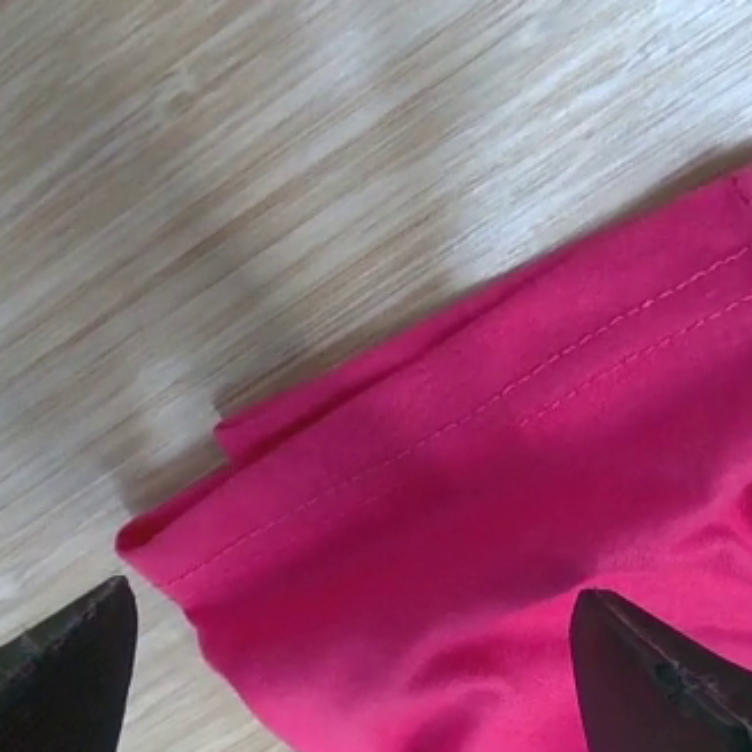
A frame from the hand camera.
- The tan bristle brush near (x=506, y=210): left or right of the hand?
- I can't answer that: there isn't a tan bristle brush in the photo.
- Locate a pink shirt and estimate the distance from the camera (m).
- (x=562, y=505), 0.158 meters
